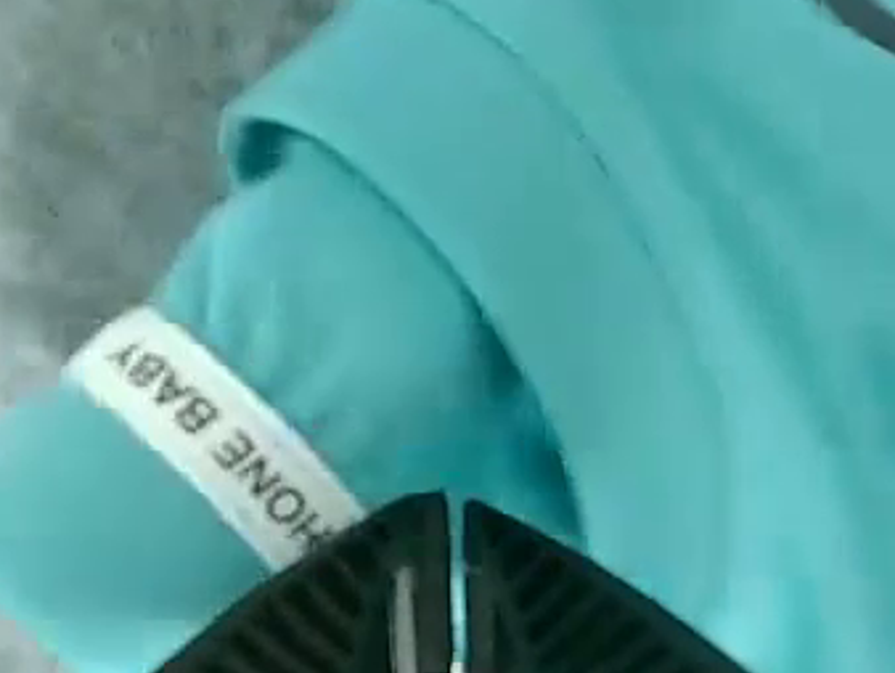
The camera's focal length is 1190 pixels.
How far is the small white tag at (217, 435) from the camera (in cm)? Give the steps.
True size ≈ 1.2 cm
Opposite edges: (181, 475), (255, 395)
Apparent size = √((255 - 181)² + (475 - 395)²) = 109 px
Distance = focal length × true size / apparent size = 1190 × 1.2 / 109 = 13.1 cm
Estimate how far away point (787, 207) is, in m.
0.15
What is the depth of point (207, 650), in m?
0.10
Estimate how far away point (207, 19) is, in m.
0.15
